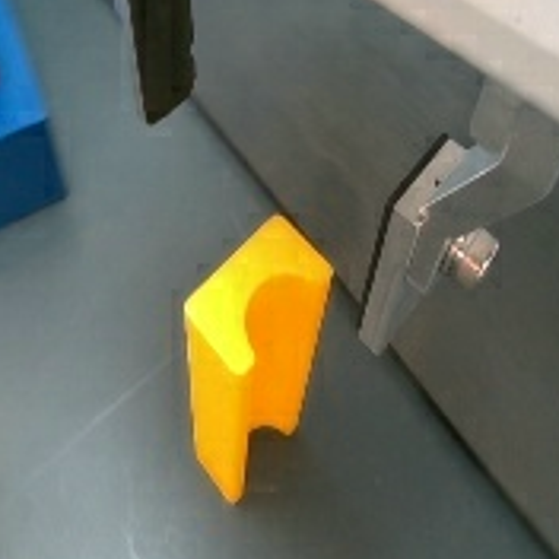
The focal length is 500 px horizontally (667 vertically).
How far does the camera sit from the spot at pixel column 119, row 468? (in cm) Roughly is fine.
24 centimeters
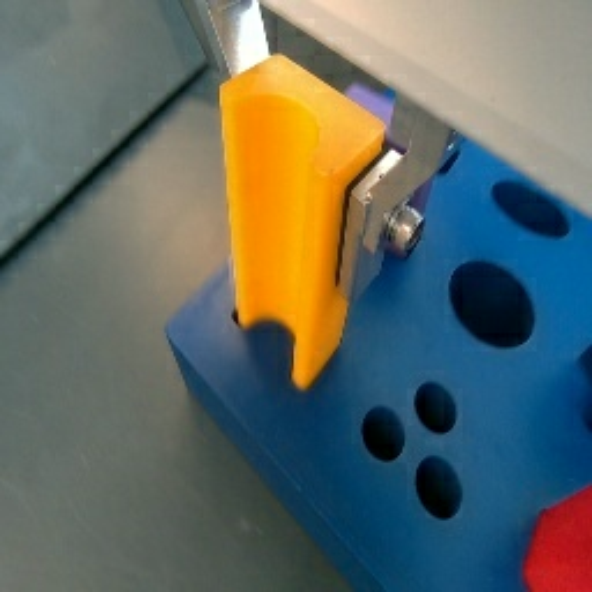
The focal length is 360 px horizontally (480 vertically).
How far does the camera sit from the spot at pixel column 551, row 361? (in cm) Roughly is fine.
17 centimeters
